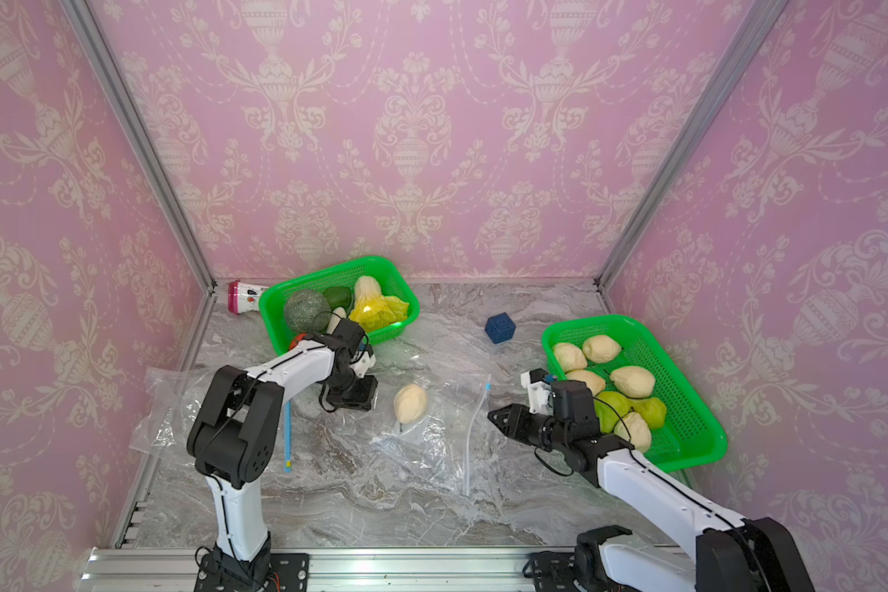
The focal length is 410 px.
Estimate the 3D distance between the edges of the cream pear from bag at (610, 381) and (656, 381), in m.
0.098
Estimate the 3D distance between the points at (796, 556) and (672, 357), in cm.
62.2
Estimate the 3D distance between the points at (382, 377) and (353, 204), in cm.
44.5
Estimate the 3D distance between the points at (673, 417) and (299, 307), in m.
0.896
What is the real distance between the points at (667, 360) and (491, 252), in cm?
50.4
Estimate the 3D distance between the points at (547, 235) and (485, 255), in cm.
17.2
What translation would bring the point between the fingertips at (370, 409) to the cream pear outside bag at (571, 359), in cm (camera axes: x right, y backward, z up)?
47.7, -4.7, 11.0
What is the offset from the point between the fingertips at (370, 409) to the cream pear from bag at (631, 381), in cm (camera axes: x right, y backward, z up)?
59.5, -0.5, 6.4
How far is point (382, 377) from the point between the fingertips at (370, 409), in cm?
10.7
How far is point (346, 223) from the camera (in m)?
1.097
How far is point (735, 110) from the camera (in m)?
0.813
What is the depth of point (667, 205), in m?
1.003
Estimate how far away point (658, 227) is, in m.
1.030
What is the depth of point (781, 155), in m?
0.716
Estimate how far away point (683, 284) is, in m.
0.947
